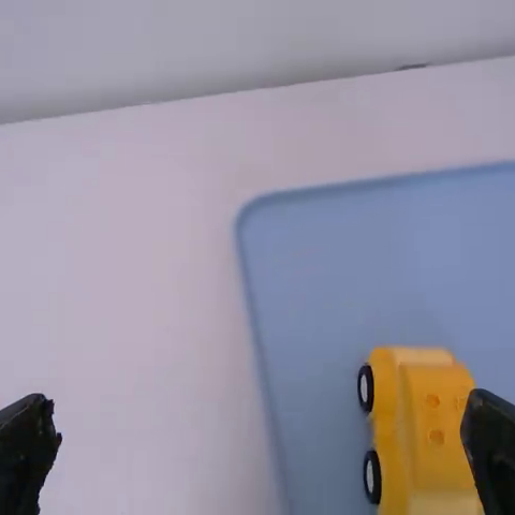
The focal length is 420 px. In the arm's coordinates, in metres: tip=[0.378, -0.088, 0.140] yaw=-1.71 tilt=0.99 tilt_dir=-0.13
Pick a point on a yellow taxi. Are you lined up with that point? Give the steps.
Yellow taxi: pixel (430, 413)
Spot straight below the gripper: (264, 474)
Error right in the image ≈ 0.081 m
Error up in the image ≈ 0.021 m
Image right, in the arm's axes = (cos(yaw), sin(yaw)) = (cos(-1.71), sin(-1.71)) = (-0.139, -0.990)
Image up, in the arm's axes = (-sin(yaw), cos(yaw)) = (0.990, -0.139)
Move = error right × image right + error up × image up = 0.081 × (-0.139, -0.990) + 0.021 × (0.990, -0.139) = (0.010, -0.083) m
New position = tip + move = (0.378, -0.088) + (0.010, -0.083) = (0.388, -0.171) m
Distance to move = √(0.010² + (-0.083)²) = 0.084 m
Lined up (within 0.02 m)? 0.084 ≥ 0.02, so no
